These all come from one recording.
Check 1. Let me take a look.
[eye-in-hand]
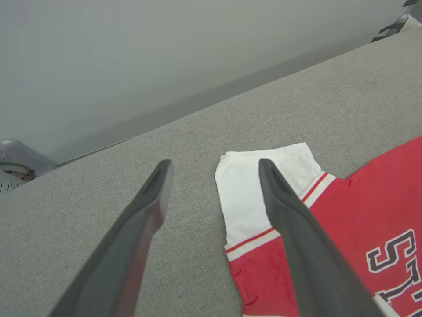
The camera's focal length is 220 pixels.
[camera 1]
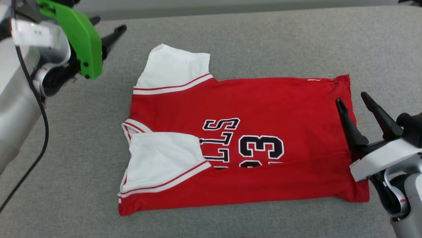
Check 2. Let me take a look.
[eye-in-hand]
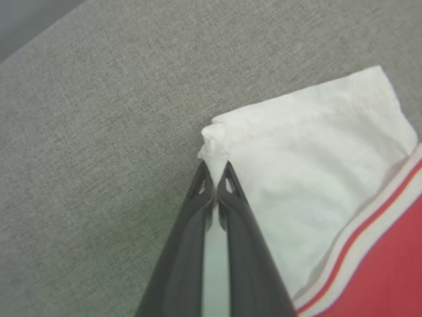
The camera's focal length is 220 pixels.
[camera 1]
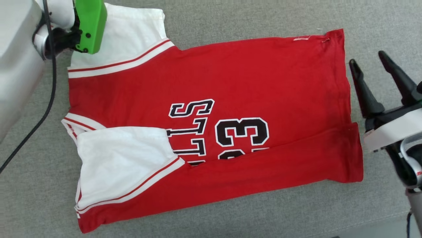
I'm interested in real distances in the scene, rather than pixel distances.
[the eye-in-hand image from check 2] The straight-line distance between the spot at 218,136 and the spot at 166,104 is 3.4 centimeters.
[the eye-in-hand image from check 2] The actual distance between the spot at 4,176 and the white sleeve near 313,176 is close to 17.2 centimeters.
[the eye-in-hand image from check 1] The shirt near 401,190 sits 27.6 centimeters from the camera.
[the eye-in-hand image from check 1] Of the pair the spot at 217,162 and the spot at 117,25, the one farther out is the spot at 117,25.
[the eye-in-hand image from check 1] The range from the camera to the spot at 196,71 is 50.4 centimeters.
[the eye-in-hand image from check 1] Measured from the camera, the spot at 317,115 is 33.9 centimeters away.
